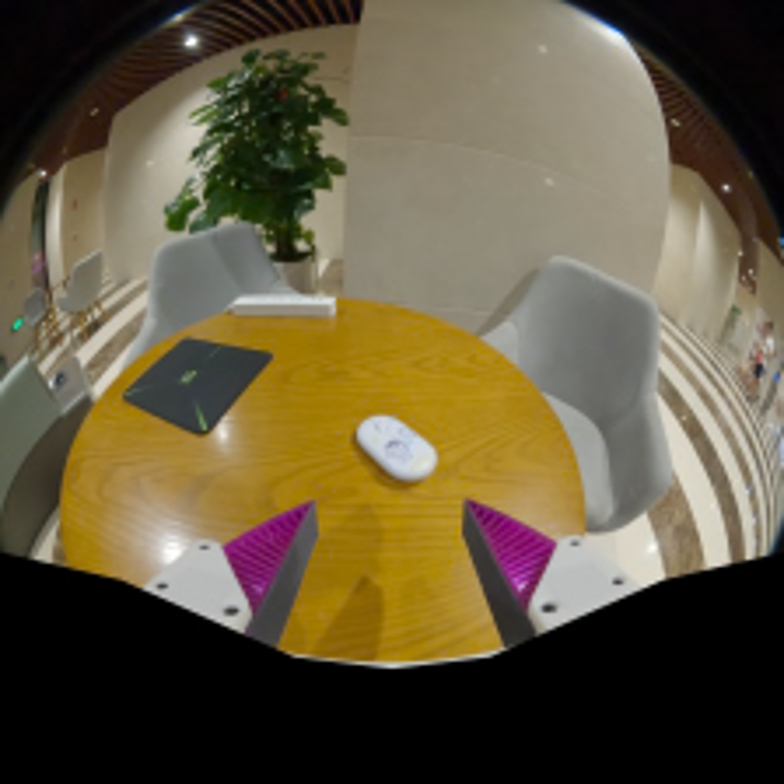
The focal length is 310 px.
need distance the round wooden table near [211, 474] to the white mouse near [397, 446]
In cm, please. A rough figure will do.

22

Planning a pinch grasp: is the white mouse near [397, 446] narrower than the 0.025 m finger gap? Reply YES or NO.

NO

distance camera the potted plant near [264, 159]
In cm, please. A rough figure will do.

102

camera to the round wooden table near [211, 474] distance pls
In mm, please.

307

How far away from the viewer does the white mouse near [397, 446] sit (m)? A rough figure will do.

0.34

